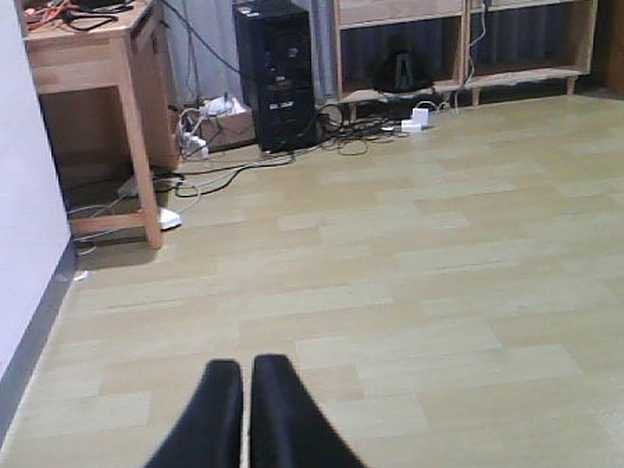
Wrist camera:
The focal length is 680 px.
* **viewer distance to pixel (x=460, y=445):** 1.370 m.
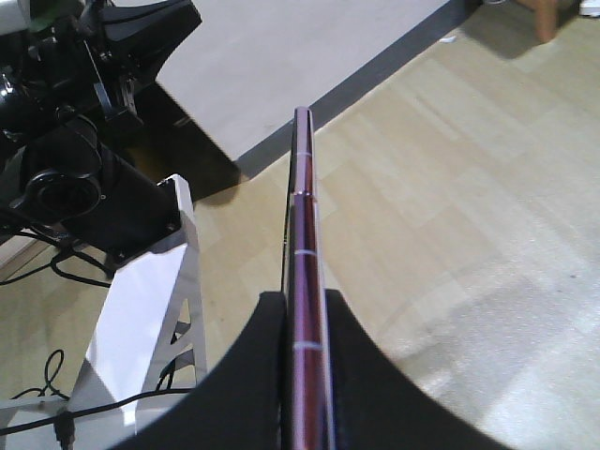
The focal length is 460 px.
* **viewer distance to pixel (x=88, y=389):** 0.505 m.
